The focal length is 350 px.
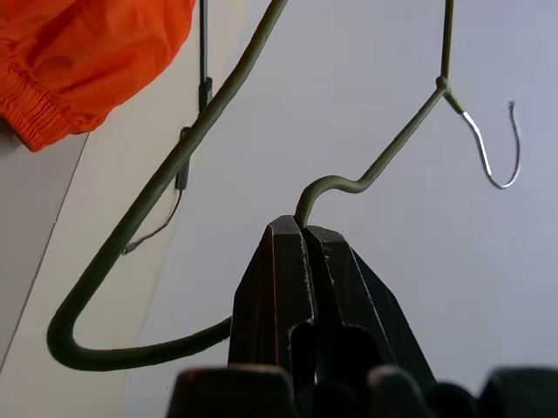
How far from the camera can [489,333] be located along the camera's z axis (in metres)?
0.582

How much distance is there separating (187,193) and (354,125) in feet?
1.118

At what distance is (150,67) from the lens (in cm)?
24.0

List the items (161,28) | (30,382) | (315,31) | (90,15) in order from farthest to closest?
(315,31), (30,382), (161,28), (90,15)

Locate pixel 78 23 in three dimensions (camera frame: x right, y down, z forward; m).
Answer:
(-0.107, -0.100, 0.186)

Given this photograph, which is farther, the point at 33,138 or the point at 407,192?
the point at 407,192

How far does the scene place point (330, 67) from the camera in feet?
2.240

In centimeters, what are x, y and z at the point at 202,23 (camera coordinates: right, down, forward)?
(-8.9, -22.6, 42.3)

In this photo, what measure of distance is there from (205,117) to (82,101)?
147 millimetres

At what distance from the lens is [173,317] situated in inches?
23.72

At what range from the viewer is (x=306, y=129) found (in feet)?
2.170

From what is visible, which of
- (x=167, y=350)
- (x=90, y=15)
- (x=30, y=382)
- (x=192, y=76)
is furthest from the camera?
(x=192, y=76)

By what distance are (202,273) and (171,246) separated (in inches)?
2.93

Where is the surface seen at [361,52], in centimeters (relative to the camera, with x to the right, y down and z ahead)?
(17.2, -31.1, 69.0)

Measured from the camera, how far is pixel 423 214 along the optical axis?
1.967 ft

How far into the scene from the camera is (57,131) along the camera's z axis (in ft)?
0.659

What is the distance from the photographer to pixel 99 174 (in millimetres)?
332

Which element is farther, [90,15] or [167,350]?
[90,15]

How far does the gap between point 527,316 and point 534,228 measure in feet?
0.500

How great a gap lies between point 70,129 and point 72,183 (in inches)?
4.07

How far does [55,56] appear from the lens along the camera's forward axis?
7.24 inches

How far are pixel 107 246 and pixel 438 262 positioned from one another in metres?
0.608
